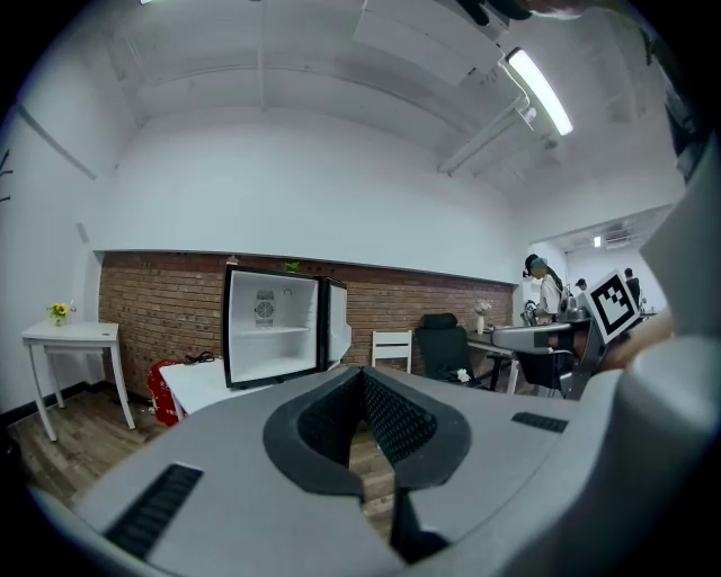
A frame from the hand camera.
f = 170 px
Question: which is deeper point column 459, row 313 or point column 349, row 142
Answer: Point column 459, row 313 lies farther out.

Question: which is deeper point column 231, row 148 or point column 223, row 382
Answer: Point column 231, row 148 lies farther out.

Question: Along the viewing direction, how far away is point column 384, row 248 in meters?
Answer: Roughly 1.46 metres from the viewpoint.

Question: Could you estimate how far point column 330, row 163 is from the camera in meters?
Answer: The camera is 1.36 metres from point column 330, row 163.

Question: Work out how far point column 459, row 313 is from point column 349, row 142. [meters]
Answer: Looks like 2.27 metres.

